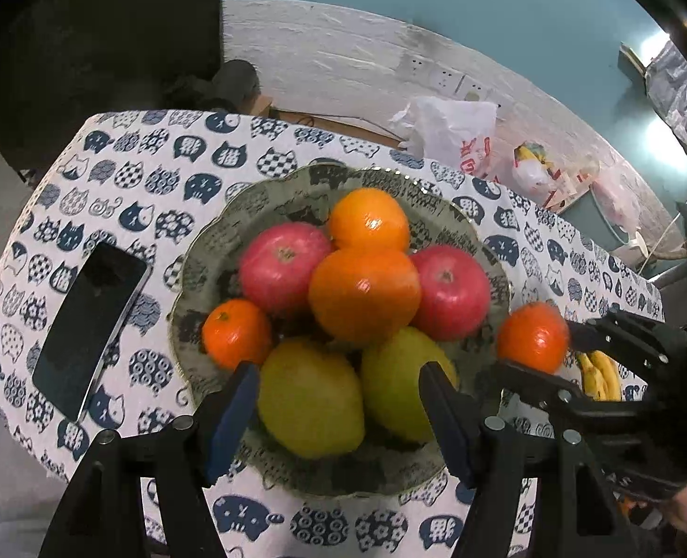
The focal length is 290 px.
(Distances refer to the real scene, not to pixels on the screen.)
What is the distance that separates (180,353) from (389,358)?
0.128m

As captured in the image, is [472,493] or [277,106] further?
[277,106]

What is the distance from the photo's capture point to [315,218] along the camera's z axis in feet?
0.840

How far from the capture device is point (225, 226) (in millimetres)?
196

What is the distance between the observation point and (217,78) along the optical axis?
1.834 ft

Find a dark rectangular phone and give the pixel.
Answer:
(88, 330)

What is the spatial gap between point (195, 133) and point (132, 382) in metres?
0.257

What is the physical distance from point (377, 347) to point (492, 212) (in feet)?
0.705

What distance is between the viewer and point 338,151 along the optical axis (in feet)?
0.892

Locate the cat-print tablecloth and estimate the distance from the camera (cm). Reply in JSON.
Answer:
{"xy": [142, 175], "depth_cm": 23.8}

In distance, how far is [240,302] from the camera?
17.5 cm

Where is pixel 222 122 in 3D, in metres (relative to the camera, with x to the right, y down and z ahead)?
(-0.131, -0.173, 0.261)

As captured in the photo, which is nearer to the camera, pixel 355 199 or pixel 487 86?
pixel 355 199

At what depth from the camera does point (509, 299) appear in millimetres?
199

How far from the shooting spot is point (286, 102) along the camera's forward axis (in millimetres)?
755

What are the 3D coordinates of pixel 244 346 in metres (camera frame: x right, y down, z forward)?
(-0.059, 0.040, 0.161)

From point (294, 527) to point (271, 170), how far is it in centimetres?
30.7

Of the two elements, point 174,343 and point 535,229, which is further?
point 535,229

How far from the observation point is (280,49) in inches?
23.07

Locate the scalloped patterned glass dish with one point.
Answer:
(208, 246)
